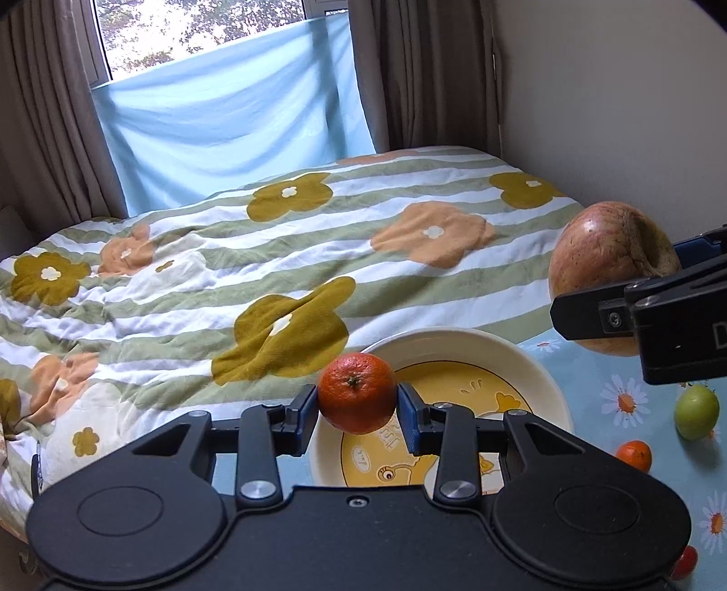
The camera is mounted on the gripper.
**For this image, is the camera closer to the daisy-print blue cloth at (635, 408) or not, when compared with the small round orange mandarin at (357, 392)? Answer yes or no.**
no

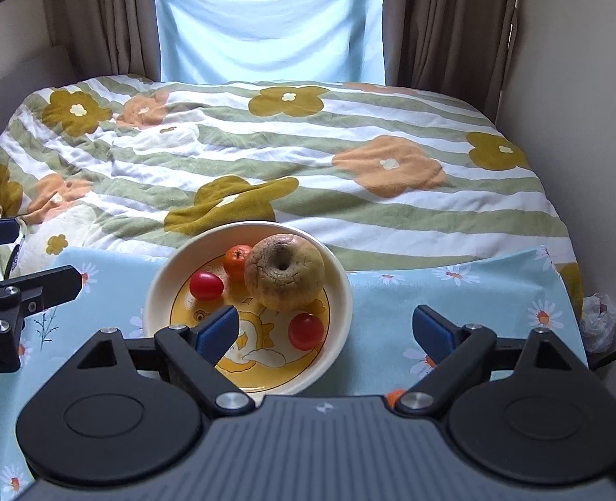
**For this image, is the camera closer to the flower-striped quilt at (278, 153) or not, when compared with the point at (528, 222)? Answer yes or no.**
no

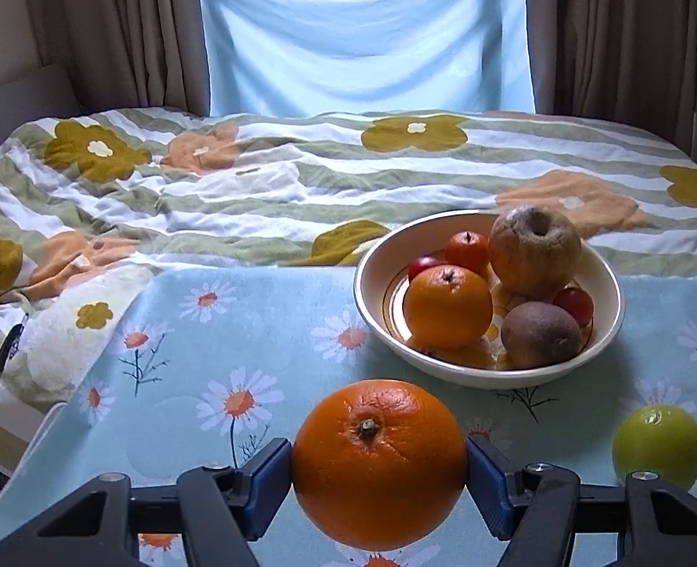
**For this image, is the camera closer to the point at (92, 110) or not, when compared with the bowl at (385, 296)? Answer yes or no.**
no

